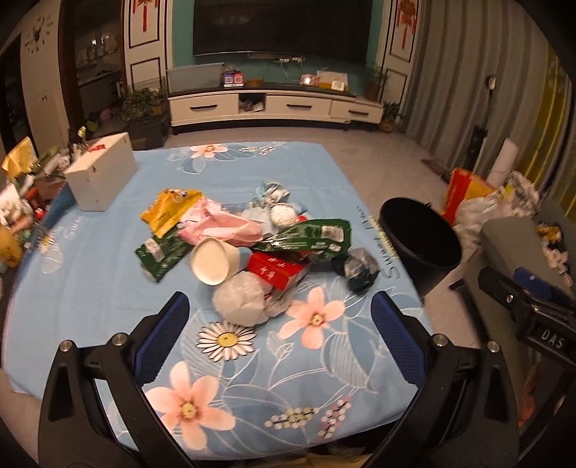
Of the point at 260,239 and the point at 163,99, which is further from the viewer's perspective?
the point at 163,99

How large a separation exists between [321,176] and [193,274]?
0.366 m

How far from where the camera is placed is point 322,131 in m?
1.883

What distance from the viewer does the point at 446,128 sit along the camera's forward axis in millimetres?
1618

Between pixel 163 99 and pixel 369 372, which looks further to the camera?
pixel 163 99

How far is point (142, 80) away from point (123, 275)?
217.0 cm

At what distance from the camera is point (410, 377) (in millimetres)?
60

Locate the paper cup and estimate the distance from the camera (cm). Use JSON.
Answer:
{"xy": [216, 259], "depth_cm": 23.6}

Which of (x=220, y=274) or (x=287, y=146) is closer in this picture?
(x=220, y=274)

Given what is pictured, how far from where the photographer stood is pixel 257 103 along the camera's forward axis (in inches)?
67.74

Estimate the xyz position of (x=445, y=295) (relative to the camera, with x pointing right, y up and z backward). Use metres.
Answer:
(0.736, -0.283, -0.750)

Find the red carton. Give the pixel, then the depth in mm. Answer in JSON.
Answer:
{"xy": [277, 270], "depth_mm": 250}

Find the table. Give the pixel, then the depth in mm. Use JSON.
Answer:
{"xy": [108, 274], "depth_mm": 285}

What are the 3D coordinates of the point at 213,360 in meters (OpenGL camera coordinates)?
(-0.079, -0.155, -0.224)

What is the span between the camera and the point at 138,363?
57mm

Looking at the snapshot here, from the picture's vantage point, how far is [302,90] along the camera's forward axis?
164.5 centimetres

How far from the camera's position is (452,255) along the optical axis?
0.395 meters

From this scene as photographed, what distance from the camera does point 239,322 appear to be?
234 millimetres

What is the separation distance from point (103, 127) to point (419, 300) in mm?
3640

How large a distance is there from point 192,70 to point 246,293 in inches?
75.69
